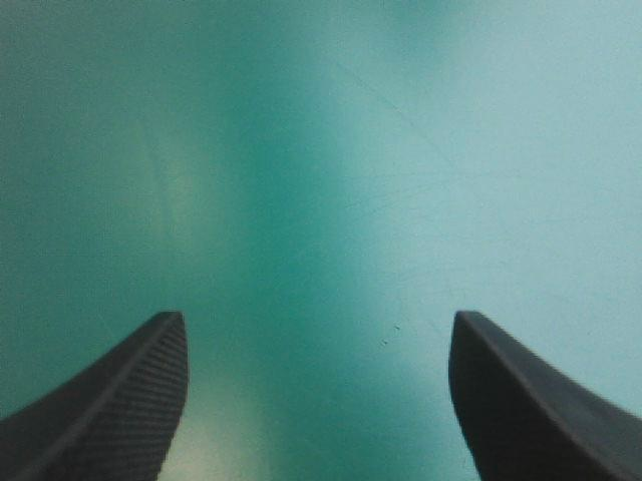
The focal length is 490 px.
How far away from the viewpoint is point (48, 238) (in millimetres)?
420

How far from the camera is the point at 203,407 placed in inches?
13.88

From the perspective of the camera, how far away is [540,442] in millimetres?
77

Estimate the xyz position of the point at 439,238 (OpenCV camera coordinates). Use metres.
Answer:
(0.091, 0.017, 0.368)

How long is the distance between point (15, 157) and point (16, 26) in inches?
6.17

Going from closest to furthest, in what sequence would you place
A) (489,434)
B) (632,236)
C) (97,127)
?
(489,434) < (632,236) < (97,127)

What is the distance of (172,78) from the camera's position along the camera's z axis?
18.11 inches

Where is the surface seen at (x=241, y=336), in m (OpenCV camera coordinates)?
(-0.056, 0.089, 0.366)

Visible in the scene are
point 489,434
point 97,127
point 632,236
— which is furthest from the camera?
point 97,127

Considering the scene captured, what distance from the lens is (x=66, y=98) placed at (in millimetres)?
470

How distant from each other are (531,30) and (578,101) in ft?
0.251

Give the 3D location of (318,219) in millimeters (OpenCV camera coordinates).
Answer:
(1, 3, 388)

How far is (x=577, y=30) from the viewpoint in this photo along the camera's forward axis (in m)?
0.412

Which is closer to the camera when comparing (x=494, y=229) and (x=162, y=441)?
(x=162, y=441)

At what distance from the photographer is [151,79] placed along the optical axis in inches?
18.24

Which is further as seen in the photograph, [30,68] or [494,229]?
[30,68]

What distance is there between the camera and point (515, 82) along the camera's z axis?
1.324ft

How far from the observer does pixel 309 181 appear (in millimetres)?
401

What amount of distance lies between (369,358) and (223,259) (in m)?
0.135

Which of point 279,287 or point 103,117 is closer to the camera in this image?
point 279,287

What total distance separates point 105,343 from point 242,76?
251 millimetres

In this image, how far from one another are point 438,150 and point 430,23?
4.92 inches

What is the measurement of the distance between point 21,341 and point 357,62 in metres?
0.356
